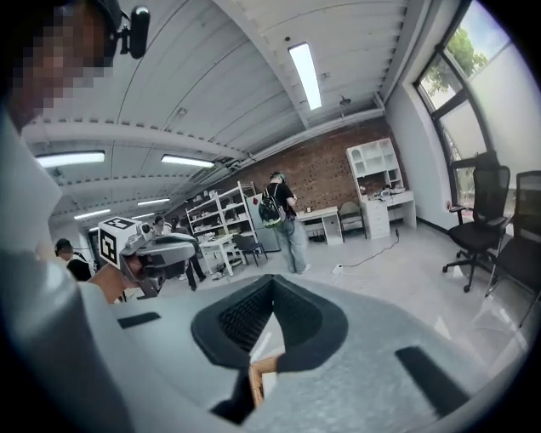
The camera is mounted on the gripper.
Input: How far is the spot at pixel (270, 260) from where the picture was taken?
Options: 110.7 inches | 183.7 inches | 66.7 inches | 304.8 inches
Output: 110.7 inches
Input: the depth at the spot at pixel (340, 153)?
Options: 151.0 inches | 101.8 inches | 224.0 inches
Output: 101.8 inches
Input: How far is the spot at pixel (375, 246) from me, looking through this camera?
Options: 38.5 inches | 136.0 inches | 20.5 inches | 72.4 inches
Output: 72.4 inches
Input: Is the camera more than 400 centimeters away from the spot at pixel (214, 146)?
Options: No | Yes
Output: No
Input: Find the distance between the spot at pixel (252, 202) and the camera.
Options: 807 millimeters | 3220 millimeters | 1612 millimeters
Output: 3220 millimeters
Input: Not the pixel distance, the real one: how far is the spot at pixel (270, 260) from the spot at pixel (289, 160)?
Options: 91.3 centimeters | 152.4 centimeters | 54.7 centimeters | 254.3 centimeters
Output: 254.3 centimeters
